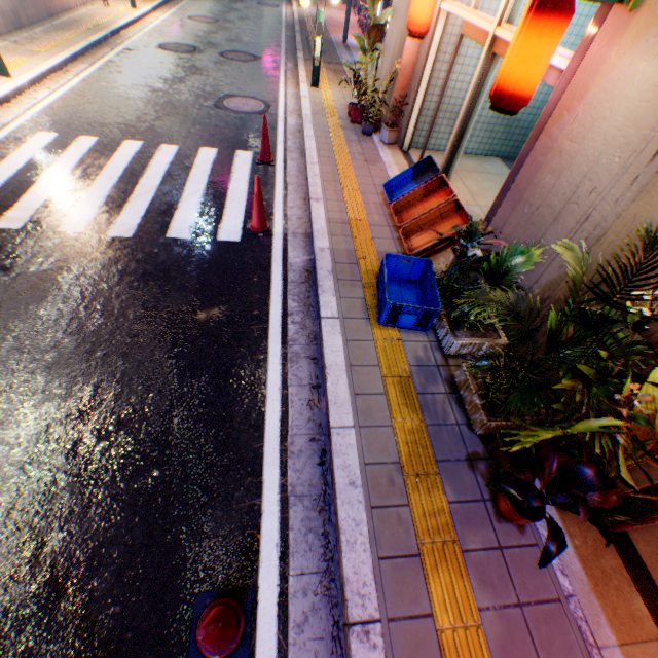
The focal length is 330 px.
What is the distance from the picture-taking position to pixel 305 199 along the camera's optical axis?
6035 mm

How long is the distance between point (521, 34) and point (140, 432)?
17.2 feet

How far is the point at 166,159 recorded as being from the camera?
6367 mm

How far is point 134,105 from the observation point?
7863mm

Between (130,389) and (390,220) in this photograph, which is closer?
(130,389)

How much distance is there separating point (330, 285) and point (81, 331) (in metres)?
2.91

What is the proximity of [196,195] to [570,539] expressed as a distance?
660cm

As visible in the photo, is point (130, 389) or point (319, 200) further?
point (319, 200)

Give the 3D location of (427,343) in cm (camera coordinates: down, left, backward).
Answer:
(18, -116, -390)

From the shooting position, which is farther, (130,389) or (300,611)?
(130,389)

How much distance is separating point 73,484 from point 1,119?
7.97 meters

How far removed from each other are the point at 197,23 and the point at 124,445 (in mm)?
19162

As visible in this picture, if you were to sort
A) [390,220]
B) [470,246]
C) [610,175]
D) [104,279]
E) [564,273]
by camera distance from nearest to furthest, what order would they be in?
[610,175]
[564,273]
[470,246]
[104,279]
[390,220]

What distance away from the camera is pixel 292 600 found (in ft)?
7.88

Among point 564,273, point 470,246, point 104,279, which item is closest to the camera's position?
point 564,273

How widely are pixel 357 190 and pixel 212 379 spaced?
14.5ft

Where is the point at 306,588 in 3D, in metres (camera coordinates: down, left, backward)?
(1.94, 0.16, -2.46)

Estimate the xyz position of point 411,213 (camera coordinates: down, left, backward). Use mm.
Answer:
(-1920, -1374, -5461)

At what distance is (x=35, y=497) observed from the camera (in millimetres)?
2617

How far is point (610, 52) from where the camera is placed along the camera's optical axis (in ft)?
8.95

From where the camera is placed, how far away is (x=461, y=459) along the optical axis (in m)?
3.04

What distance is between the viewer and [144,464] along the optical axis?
9.42 feet

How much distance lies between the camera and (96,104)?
300 inches
